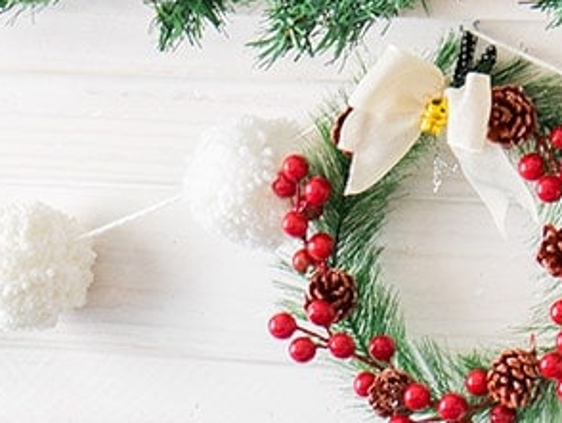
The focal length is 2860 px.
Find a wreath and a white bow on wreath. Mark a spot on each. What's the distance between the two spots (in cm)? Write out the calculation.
Wreath: at (505, 173), depth ≈ 162.9 cm
White bow on wreath: at (431, 111), depth ≈ 162.3 cm
Offset across the image ≈ 5.4 cm
Depth offset = 162.9 − 162.3 = 0.6 cm
Straight-line distance = √(offset across the image² + depth offset²) = √(5.4² + 0.6²) = 5.4 cm
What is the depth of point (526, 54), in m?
1.648
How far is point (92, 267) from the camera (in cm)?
175.7
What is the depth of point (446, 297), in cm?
168.6
